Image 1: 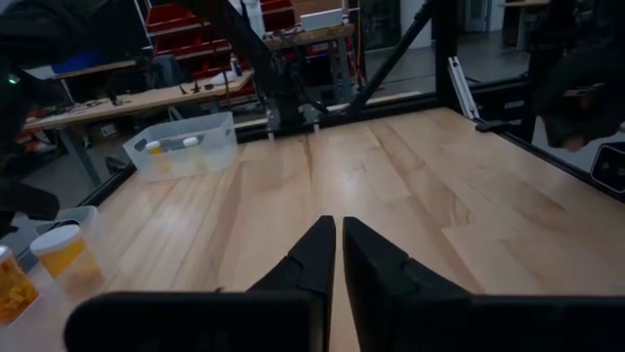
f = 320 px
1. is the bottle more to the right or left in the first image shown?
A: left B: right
A
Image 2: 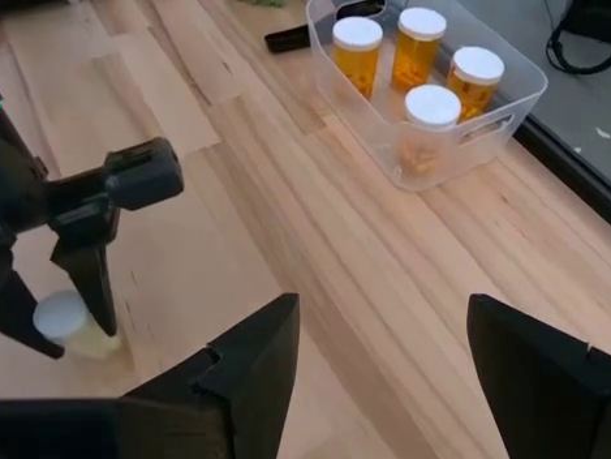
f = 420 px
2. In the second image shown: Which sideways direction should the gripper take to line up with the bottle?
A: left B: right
B
